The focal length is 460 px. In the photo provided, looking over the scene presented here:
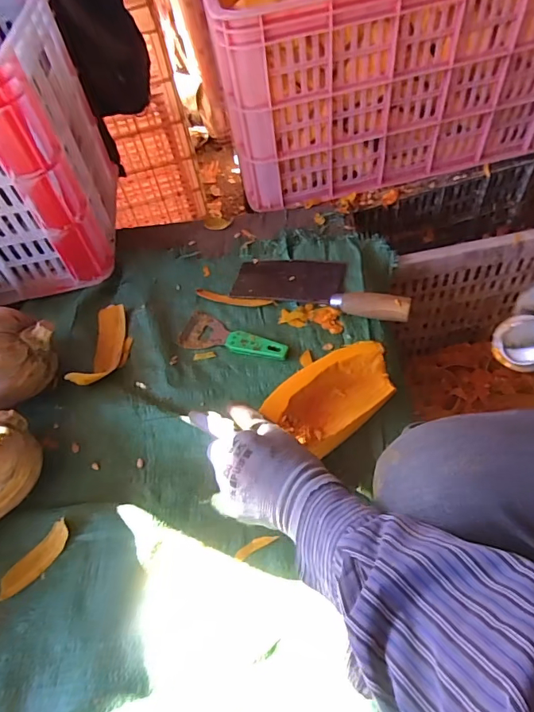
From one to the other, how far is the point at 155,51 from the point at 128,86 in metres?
0.113

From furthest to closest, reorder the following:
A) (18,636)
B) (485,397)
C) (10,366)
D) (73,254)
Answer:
1. (485,397)
2. (73,254)
3. (10,366)
4. (18,636)

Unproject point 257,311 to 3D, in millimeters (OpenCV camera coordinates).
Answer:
(-12, -61, 619)

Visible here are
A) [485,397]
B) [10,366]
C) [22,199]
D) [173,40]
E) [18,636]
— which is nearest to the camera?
[18,636]

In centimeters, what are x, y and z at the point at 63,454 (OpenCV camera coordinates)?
(-23.7, 11.5, 53.6)

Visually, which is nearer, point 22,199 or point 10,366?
point 10,366

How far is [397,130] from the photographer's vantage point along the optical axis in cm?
66.2

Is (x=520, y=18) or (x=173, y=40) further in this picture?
(x=173, y=40)

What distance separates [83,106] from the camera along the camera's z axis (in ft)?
2.397

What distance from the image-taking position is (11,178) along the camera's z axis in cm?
53.1

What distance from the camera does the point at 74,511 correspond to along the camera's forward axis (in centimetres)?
49.0

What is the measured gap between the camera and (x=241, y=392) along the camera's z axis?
1.818 feet

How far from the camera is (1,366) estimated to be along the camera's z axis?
49.8 centimetres

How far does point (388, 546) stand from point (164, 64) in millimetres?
899

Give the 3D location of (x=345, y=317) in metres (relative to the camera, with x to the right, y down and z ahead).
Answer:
(0.101, -0.050, 0.591)

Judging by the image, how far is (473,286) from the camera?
726 mm

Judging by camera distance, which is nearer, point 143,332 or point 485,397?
point 143,332

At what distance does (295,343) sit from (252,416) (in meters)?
0.163

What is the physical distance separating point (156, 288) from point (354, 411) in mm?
337

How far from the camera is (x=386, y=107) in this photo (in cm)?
64.0

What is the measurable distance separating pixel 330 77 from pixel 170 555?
0.595m

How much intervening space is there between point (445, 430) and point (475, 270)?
0.444 meters

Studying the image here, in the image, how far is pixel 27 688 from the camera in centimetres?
40.8
